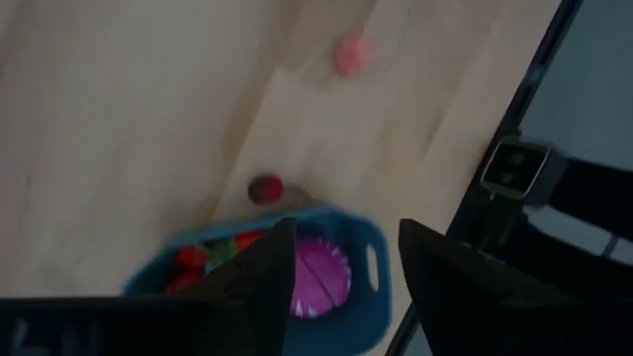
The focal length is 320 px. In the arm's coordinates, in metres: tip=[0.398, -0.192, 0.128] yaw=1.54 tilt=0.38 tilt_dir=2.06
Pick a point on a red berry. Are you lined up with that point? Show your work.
Red berry: pixel (264, 188)
Spot straight below the gripper: (277, 183)
Gap right in the picture ≈ -0.010 m
Gap up in the picture ≈ -0.002 m
Picture right, in the arm's axes = (cos(yaw), sin(yaw)) = (cos(1.54), sin(1.54)) = (0.031, 1.000)
Picture up, in the arm's axes = (-sin(yaw), cos(yaw)) = (-1.000, 0.031)
Move = gap right × picture right + gap up × picture up = -0.010 × (0.031, 1.000) + (-0.002) × (-1.000, 0.031) = (0.002, -0.010) m
New position = tip + move = (0.398, -0.192) + (0.002, -0.010) = (0.400, -0.202) m
Distance to move = √(0.002² + (-0.010)²) = 0.010 m
Lined up (within 0.02 m)? 0.010 < 0.02, so yes
